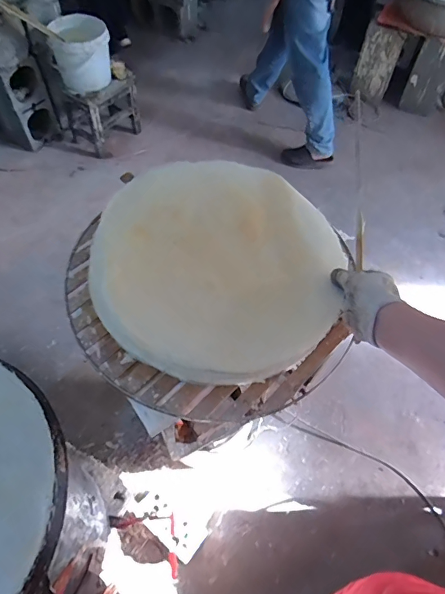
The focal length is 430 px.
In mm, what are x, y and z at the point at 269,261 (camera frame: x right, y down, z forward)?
(73, -55, 671)

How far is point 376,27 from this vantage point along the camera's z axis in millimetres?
2339

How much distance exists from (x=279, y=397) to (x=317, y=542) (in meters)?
0.906

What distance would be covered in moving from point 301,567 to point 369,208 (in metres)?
1.520

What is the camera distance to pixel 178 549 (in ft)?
3.720

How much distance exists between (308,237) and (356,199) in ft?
4.972

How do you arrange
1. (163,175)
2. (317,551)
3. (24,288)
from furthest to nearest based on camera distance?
1. (24,288)
2. (317,551)
3. (163,175)

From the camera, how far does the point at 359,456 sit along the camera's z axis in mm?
1381

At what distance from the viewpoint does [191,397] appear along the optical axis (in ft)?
1.951

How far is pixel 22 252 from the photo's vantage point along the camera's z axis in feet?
5.792

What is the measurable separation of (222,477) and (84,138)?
175.7cm

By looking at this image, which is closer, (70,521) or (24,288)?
(70,521)

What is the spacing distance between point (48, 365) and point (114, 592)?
72.2 centimetres

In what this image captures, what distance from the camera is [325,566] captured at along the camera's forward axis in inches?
48.96

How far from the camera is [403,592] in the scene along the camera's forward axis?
469mm

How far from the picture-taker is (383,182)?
214.6 centimetres

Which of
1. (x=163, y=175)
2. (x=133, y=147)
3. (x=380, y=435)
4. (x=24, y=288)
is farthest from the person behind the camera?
(x=133, y=147)

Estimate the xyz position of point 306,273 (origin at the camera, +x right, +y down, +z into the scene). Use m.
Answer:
(0.128, -0.037, 0.659)

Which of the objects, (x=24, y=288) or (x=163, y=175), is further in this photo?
(x=24, y=288)

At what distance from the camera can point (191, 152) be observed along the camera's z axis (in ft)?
7.446

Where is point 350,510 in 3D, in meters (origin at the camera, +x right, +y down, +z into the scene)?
(0.389, 0.648, 1.305)

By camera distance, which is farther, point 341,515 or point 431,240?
point 431,240

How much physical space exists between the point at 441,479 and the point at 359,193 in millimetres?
1290
